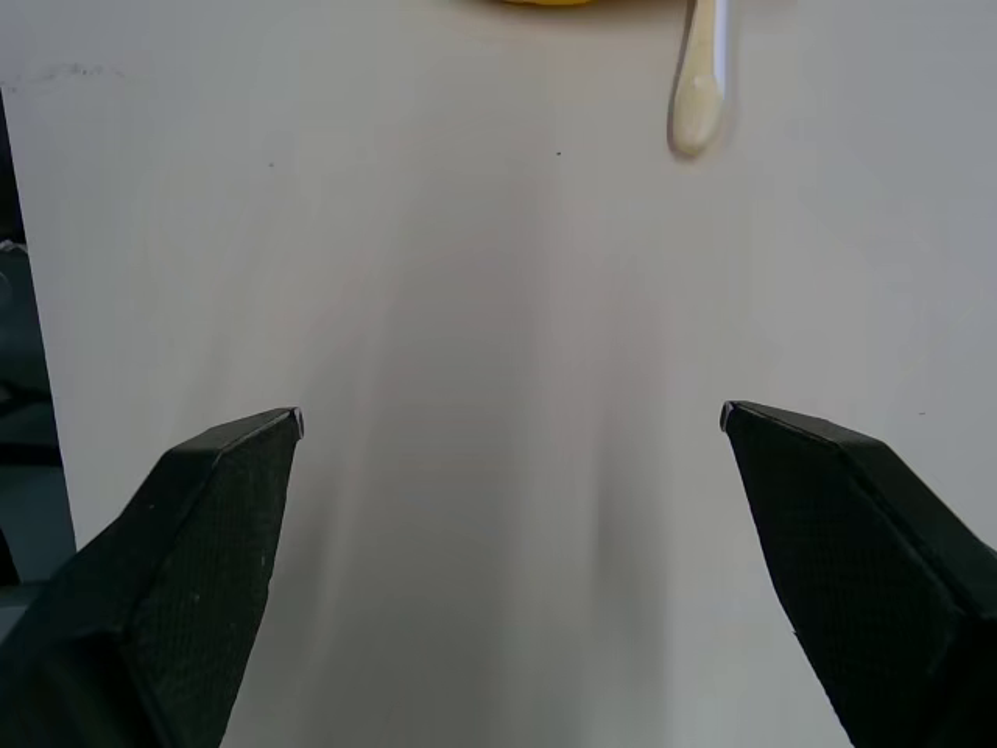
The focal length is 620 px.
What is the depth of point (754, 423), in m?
0.09
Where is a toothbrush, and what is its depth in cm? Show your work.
Pixel: (700, 95)
Edge pixels: (680, 75), (725, 79)
Size in the image = √((725 − 680)² + (79 − 75)²) = 45 px
True size ≈ 1.6 cm
Distance from the camera = focal length × true size ÷ size in the image = 620 × 1.6 ÷ 45 = 22.0 cm
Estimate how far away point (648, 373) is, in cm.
19.2
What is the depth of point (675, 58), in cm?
23.7
